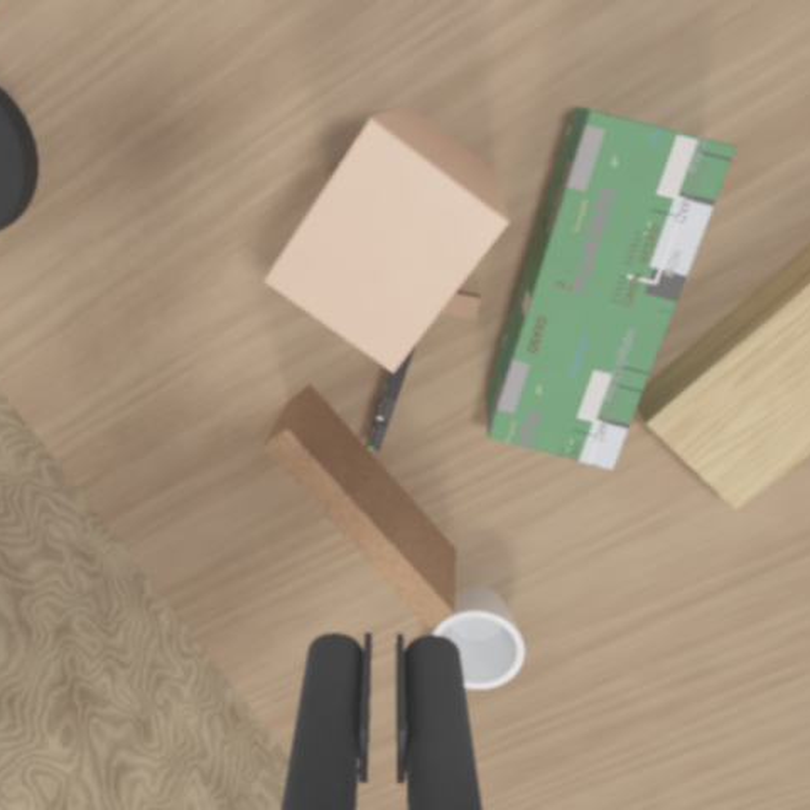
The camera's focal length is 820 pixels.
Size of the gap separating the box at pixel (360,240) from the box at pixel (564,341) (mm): 29
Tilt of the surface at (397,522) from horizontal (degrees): 90
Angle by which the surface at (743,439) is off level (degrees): 0
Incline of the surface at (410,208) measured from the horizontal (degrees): 0
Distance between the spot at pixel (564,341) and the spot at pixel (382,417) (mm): 103
